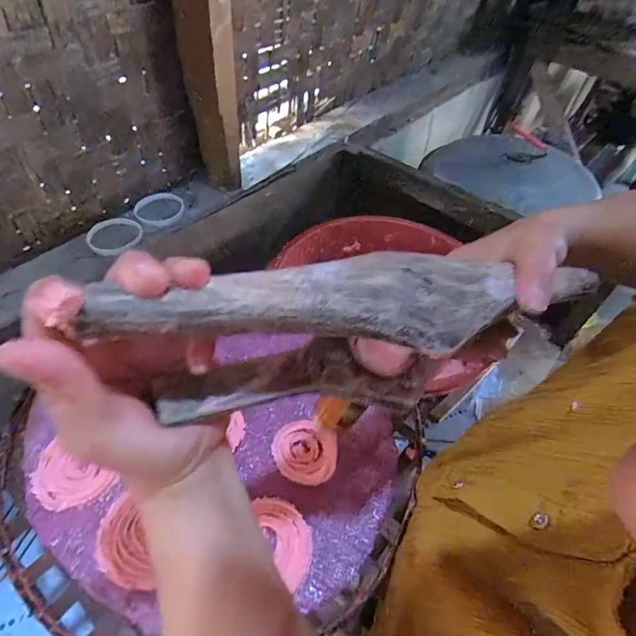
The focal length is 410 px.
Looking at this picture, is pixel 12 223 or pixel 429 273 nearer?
pixel 429 273

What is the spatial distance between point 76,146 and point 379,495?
2.167ft

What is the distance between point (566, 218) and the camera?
1.001 ft

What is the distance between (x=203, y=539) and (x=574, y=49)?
5.748 ft

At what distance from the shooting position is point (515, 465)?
298mm

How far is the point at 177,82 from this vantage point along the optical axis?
68.2cm

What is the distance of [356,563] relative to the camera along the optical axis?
33.6 centimetres

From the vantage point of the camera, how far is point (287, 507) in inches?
14.00

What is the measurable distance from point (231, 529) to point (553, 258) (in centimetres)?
25.3

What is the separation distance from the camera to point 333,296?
0.19 metres

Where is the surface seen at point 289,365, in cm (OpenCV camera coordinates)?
(-1.6, 2.7, 23.5)

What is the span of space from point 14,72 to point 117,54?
148 millimetres

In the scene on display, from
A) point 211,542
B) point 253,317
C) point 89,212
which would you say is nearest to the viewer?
point 253,317

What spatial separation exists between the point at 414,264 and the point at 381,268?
0.89 inches

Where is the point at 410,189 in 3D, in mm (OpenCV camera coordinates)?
(174, -241, 770)

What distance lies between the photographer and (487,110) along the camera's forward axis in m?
1.60

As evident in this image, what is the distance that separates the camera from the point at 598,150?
1.98 m

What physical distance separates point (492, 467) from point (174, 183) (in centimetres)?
73.9

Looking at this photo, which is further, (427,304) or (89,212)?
(89,212)

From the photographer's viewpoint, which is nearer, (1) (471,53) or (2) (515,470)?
(2) (515,470)

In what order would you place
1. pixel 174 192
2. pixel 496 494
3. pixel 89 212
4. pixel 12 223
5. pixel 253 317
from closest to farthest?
1. pixel 253 317
2. pixel 496 494
3. pixel 12 223
4. pixel 89 212
5. pixel 174 192

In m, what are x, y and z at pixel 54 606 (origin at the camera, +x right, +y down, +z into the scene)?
(-0.197, 0.216, 0.306)

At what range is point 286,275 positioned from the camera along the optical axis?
19.3 cm
